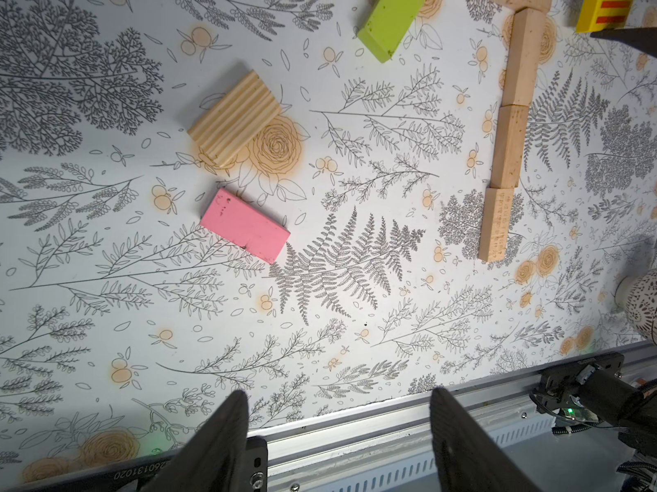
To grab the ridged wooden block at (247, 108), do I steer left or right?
left
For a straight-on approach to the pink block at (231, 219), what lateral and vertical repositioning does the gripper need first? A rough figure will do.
left 3 in / up 0 in
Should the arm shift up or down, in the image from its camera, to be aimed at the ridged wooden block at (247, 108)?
up
